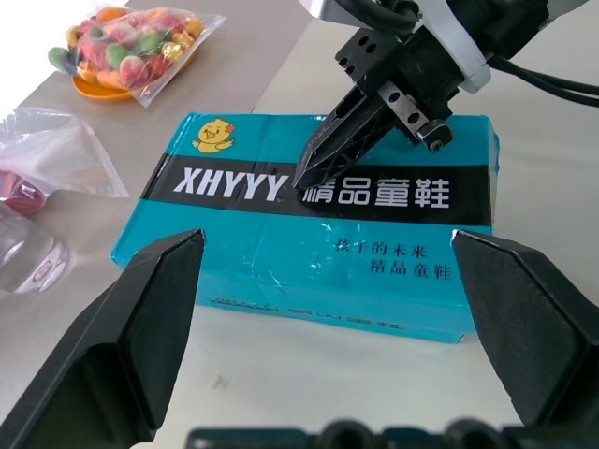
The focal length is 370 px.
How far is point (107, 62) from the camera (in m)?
0.45
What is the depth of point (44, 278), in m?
0.35
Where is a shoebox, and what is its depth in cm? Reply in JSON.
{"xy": [263, 263], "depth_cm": 20.9}
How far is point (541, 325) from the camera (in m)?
0.07
